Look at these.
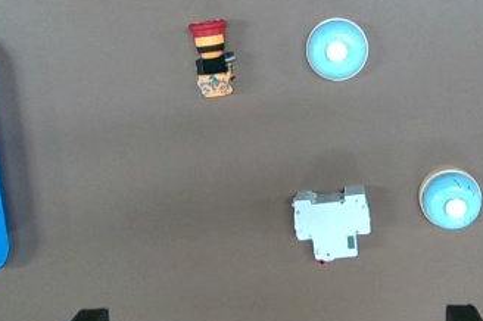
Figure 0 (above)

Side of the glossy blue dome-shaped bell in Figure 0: right.
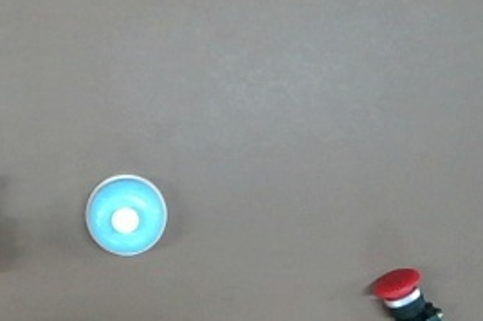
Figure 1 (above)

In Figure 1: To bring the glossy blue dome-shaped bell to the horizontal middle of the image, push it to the right.
